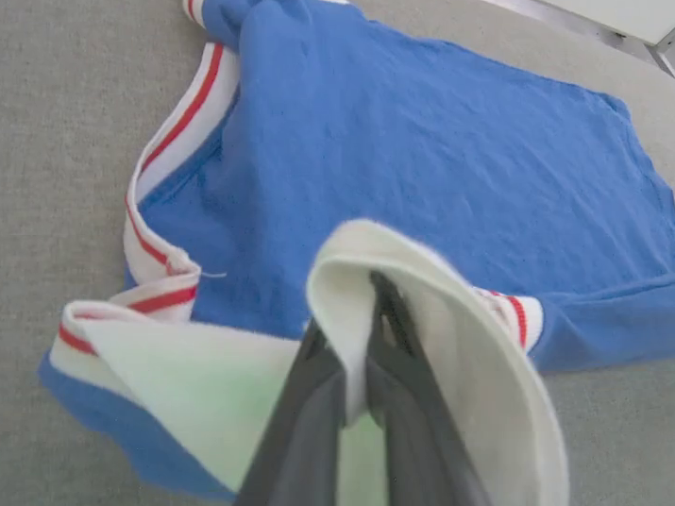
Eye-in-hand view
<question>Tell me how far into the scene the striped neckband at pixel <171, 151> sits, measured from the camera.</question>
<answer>20.3 cm</answer>
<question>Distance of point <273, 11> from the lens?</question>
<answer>22.8 cm</answer>
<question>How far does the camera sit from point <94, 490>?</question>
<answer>15.5 cm</answer>
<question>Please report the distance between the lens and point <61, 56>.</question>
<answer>21.4 cm</answer>
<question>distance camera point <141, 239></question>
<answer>17.7 cm</answer>
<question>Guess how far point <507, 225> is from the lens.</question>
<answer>28.8 cm</answer>
